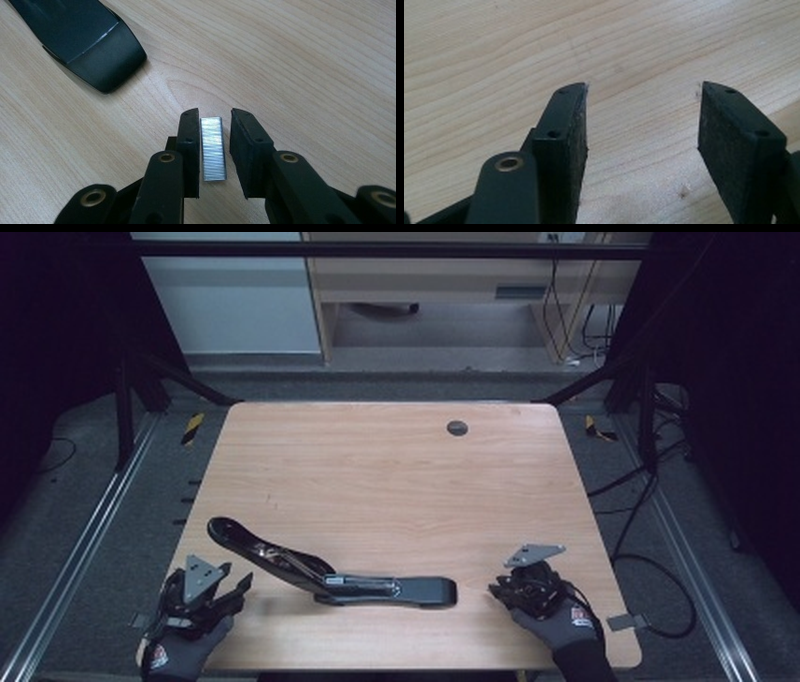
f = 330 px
Depth estimate for the spot at pixel (639, 161), please. In inches, please. Tell me briefly.
Maybe 6.4 in.

what is distance of the spot at pixel (557, 185) to the camera
In inches, please. Tell me briefly.
About 3.1 in from the camera.

For this image, determine the depth of the spot at pixel (727, 158). In inches, please. Tell me briefly.
Maybe 3.4 in.

How far is the spot at pixel (630, 35) from where the picture was taken in inches? Tell me briefly.
Roughly 8.1 in.

Out of the spot at pixel (677, 41) and the spot at pixel (555, 169), which is closer in? Tell me briefly.
The spot at pixel (555, 169) is in front.

The spot at pixel (686, 107) — depth in inches? Tell me briefly.
Somewhere near 6.8 in.

